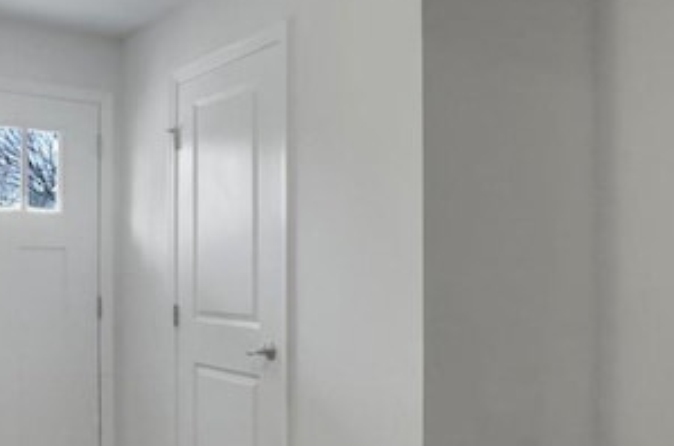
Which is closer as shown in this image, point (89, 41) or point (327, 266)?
point (327, 266)

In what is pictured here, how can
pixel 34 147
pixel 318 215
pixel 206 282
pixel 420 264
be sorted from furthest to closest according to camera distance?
pixel 34 147 > pixel 206 282 > pixel 318 215 > pixel 420 264

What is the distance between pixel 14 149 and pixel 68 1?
0.77 metres

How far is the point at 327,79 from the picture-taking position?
8.37 ft

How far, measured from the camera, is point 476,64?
2.34 meters

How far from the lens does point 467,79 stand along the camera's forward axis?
2309mm

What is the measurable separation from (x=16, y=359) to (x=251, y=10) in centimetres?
197

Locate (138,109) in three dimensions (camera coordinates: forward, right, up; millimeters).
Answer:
(3722, -978, 552)

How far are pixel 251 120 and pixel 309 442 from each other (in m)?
1.22

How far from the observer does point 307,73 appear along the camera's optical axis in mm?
2632

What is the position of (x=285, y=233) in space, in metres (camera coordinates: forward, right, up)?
(2.68, -0.19, -0.04)

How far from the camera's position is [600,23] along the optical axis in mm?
2721

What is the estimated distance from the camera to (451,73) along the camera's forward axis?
2270 mm

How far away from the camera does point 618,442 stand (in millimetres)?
2555

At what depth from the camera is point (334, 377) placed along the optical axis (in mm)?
2462

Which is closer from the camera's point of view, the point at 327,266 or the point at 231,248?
the point at 327,266

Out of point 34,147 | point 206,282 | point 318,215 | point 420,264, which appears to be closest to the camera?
point 420,264

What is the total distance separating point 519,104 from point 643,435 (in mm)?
1156

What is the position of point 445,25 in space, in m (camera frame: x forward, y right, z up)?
(2.27, 0.31, 0.57)

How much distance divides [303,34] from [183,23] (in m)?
0.93

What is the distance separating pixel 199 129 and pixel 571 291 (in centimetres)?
163

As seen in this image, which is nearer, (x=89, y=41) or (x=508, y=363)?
(x=508, y=363)

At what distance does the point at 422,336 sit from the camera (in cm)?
215
